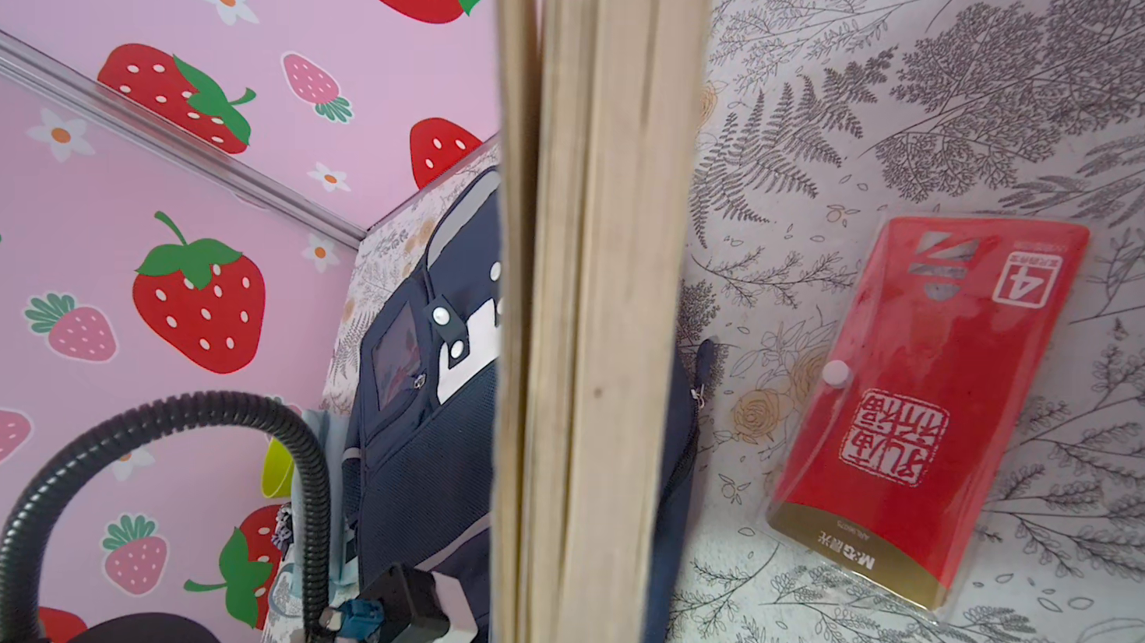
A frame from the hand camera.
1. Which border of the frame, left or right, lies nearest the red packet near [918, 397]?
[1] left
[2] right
2
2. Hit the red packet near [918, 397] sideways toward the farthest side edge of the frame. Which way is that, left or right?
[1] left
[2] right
1
